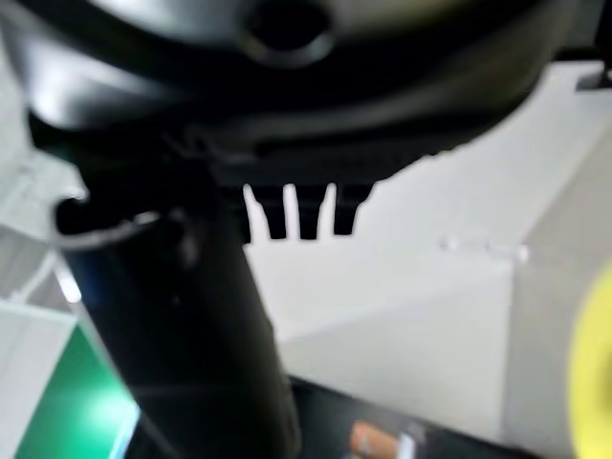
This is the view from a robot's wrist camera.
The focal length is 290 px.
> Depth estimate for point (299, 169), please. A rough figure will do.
Somewhere near 7 cm.
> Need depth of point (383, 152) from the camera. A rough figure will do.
Roughly 7 cm from the viewpoint.
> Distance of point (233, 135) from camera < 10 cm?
yes
